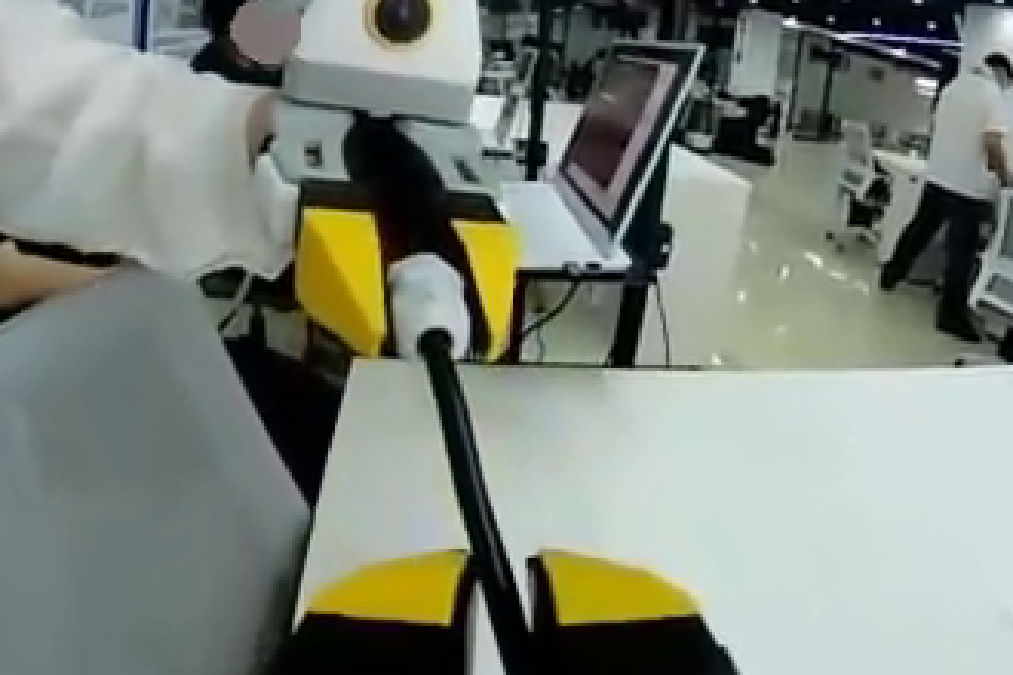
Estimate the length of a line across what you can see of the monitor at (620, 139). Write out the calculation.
True size ≈ 22.5 cm
Opposite edges: (589, 210), (665, 43)
Size in the image = √((665 − 589)² + (210 − 43)²) = 183 px
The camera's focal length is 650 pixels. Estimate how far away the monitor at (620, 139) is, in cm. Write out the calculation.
Depth = focal length × true size ÷ size in the image = 650 × 22.5 ÷ 183 = 79.9 cm
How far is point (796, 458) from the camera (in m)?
0.616
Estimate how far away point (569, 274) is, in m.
0.675
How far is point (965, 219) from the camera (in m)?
2.893
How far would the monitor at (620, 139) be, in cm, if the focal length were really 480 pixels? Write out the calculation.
Depth = focal length × true size ÷ size in the image = 480 × 22.5 ÷ 183 = 59.0 cm
